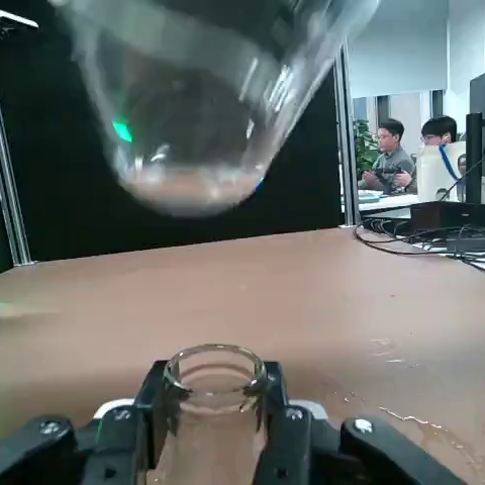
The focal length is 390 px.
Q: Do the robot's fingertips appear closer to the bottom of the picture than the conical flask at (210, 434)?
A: no
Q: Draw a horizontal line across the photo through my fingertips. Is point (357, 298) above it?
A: yes
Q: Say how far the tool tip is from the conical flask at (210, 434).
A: 0.032 m
